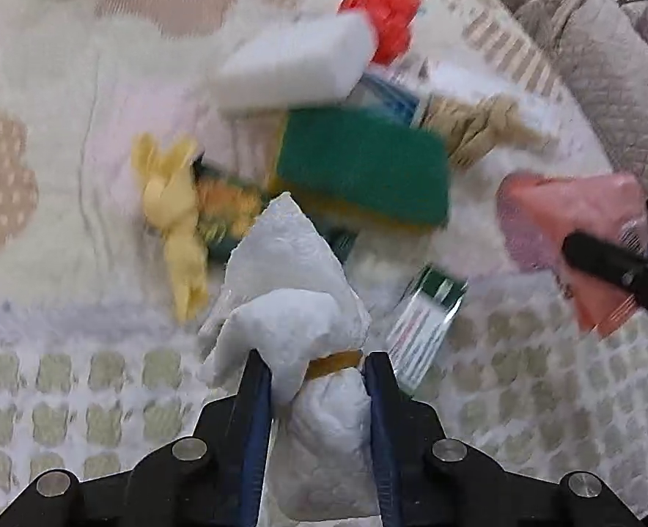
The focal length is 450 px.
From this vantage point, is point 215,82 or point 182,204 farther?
point 215,82

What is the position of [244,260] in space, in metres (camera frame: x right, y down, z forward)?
(-0.024, -0.001, 0.134)

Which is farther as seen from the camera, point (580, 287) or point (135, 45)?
point (135, 45)

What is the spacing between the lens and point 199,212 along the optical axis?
0.213 metres

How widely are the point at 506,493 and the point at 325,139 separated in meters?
0.202

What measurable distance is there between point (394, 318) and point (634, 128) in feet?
3.058

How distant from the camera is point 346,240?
0.232 meters

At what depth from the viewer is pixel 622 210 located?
0.189 metres

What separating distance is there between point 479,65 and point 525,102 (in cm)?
6.9

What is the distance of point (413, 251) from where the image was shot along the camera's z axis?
0.823 ft

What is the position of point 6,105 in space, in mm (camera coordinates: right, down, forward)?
(-204, -101, 225)

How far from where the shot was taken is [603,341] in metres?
0.261

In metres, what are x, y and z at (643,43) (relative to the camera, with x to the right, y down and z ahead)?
(0.875, -0.594, 0.893)

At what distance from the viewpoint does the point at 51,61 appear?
0.250 meters

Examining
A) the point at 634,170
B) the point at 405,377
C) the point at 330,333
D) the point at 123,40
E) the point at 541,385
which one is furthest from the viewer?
the point at 634,170

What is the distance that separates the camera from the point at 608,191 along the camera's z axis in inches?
7.56

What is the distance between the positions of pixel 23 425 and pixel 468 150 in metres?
0.288

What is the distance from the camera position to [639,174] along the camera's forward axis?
0.784 meters

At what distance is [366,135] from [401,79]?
0.052 meters

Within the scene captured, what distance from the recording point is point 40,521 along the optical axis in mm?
56

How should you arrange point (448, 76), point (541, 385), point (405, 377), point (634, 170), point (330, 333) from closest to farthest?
point (330, 333) < point (405, 377) < point (541, 385) < point (448, 76) < point (634, 170)

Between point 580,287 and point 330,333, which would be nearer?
point 330,333

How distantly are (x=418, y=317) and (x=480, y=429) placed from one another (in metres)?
0.070
